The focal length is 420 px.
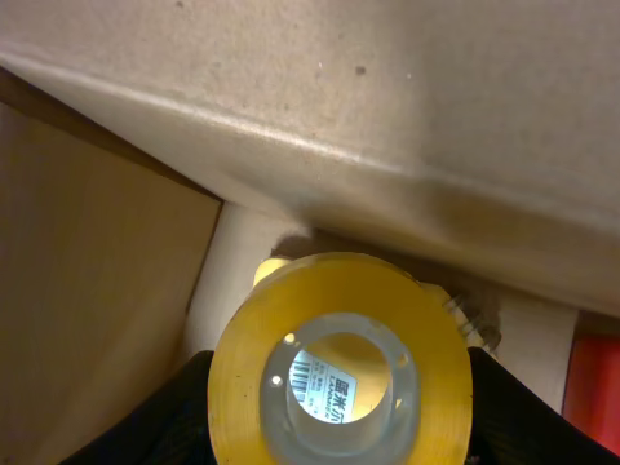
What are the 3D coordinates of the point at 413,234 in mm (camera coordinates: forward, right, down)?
(95, 24, 0)

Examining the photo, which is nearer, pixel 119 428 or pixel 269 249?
pixel 119 428

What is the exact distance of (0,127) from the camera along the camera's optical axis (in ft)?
0.210

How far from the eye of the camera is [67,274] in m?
0.086

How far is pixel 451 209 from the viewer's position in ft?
0.206

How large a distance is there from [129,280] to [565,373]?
5.37 inches

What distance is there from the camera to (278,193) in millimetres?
97

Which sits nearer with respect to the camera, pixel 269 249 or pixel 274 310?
pixel 274 310

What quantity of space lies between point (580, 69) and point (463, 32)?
16 millimetres

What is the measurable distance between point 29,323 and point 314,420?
0.185 feet

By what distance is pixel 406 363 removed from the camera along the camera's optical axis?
0.078 m

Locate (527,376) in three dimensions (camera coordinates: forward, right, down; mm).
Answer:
(134, 72, 48)

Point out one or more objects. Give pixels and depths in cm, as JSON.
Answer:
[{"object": "yellow tape roll", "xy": [339, 291], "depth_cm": 8.0}]

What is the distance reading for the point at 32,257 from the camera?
0.077 m

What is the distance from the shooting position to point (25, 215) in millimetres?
72

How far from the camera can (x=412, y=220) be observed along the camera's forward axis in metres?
0.079

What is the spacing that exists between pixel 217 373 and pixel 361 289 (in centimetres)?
3.0

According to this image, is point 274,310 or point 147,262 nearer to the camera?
point 274,310
